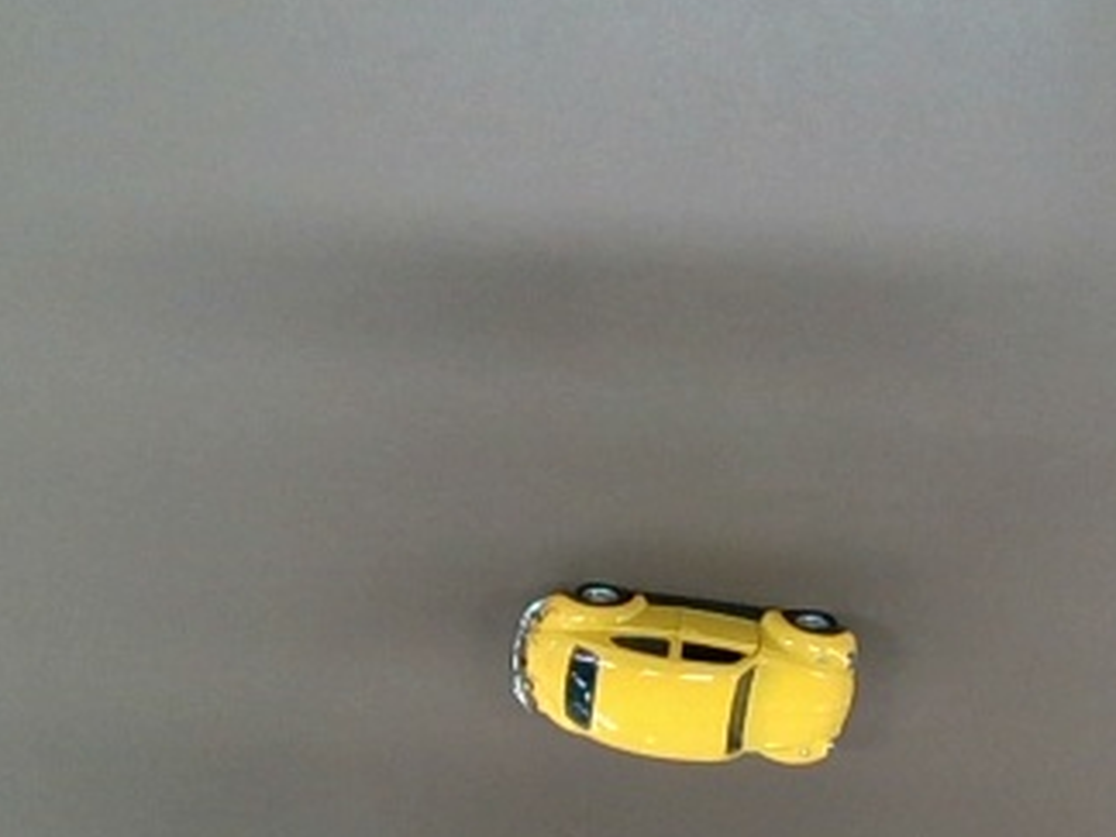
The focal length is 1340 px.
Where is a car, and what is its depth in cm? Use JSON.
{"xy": [680, 680], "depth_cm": 40.6}
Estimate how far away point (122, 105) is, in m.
0.39
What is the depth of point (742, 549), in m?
0.43
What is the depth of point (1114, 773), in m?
0.46
